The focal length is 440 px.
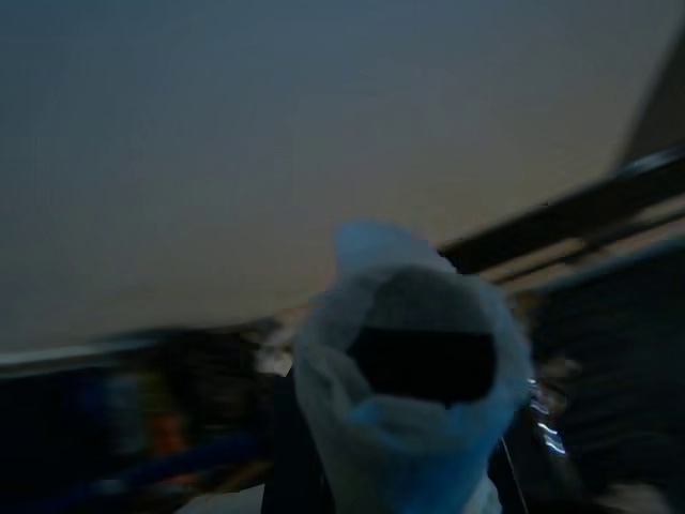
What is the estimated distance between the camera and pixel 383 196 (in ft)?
1.550

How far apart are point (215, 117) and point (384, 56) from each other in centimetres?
11.0

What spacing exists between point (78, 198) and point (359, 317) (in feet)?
0.962

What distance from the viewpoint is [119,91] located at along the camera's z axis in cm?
22.3

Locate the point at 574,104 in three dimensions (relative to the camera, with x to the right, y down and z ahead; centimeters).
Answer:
(21.7, -14.5, 41.1)

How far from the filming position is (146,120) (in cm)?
24.8

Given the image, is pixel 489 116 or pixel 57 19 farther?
pixel 489 116

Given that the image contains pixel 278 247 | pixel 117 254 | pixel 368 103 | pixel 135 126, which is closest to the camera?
pixel 135 126

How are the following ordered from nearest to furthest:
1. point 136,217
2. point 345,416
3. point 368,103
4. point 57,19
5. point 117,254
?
point 345,416 < point 57,19 < point 368,103 < point 136,217 < point 117,254

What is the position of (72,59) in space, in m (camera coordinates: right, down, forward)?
(-0.125, -0.090, 0.197)

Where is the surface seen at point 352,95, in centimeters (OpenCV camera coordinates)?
(0.4, -10.7, 28.9)

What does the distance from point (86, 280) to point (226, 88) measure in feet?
0.923

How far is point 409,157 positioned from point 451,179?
107mm

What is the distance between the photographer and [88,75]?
0.208 metres

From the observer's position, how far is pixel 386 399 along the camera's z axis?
5.5cm

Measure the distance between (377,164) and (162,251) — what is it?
22.1cm

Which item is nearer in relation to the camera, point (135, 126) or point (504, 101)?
point (135, 126)

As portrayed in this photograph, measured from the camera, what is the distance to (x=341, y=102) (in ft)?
0.956

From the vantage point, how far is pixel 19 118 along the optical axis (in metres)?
0.218

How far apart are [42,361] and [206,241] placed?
0.404 m

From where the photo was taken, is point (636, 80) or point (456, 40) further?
point (636, 80)

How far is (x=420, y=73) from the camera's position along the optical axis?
290 millimetres

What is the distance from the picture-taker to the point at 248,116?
0.274m
